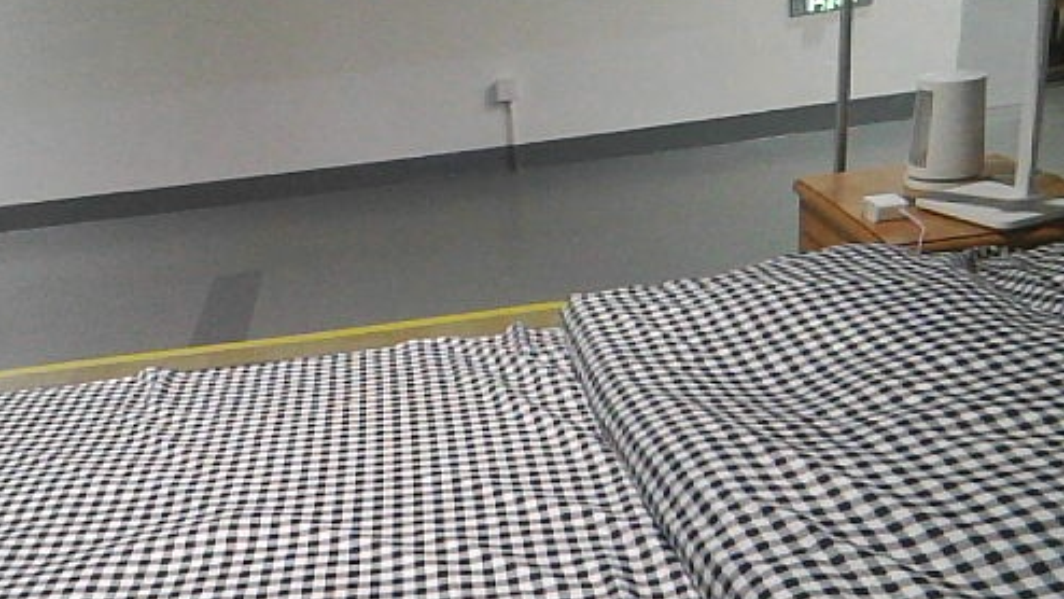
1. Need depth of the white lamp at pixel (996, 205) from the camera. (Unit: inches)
67.3 inches
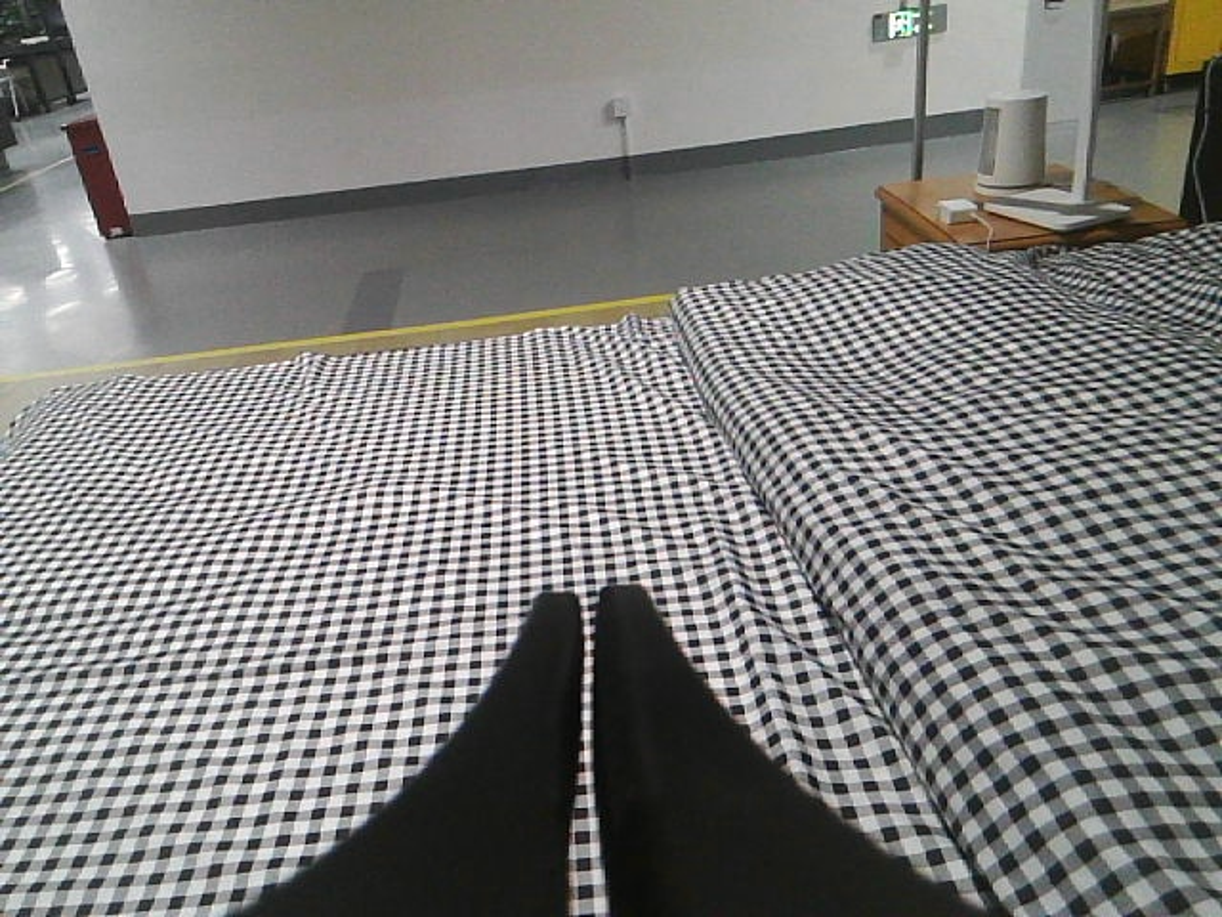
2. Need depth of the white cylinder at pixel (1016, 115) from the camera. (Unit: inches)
70.8 inches
